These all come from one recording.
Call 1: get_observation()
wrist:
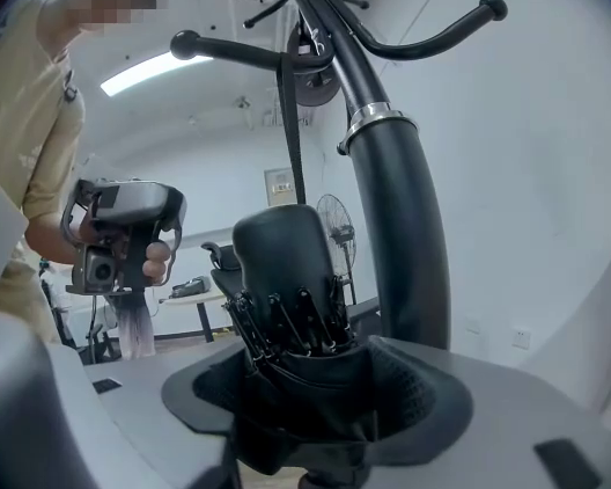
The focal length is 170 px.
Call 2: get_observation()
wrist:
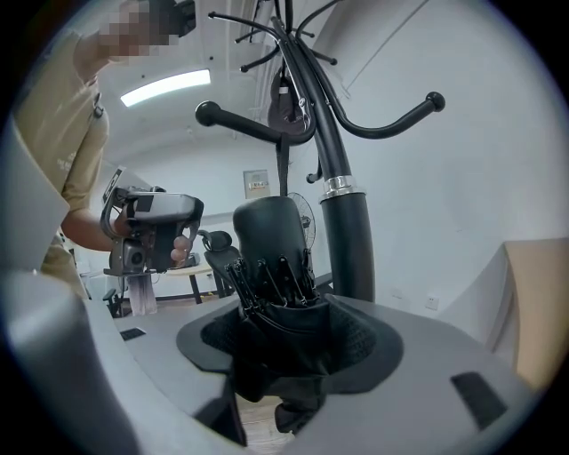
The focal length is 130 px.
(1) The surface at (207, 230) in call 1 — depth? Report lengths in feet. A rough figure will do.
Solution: about 8 feet
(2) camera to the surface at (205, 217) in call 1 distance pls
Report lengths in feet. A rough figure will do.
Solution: about 8 feet
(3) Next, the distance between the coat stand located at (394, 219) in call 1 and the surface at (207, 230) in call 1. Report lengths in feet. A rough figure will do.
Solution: about 9 feet
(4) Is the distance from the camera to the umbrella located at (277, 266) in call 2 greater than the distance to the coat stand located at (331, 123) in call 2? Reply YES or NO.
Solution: NO
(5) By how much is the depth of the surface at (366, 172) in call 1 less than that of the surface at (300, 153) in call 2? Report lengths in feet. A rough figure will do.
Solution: 7 feet
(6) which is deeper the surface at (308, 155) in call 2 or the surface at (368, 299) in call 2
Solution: the surface at (308, 155) in call 2
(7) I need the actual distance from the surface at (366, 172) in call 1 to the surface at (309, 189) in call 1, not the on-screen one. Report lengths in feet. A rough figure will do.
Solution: about 9 feet
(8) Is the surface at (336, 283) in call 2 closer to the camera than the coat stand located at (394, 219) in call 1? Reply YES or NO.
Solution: NO
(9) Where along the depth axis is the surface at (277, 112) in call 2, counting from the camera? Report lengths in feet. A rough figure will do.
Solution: about 1 foot
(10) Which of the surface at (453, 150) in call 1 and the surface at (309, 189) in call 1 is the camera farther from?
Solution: the surface at (309, 189) in call 1
